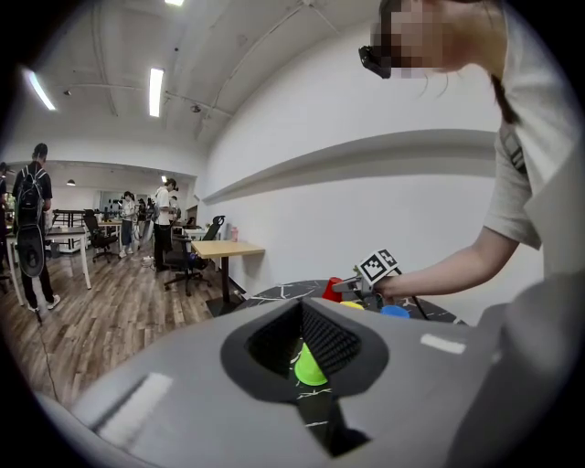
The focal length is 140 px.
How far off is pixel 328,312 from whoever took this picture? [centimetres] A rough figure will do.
8 centimetres
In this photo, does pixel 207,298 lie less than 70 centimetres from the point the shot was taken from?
no
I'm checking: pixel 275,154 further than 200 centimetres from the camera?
no
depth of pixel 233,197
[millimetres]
2028 millimetres
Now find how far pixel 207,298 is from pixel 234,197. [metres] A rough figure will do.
1.48 metres
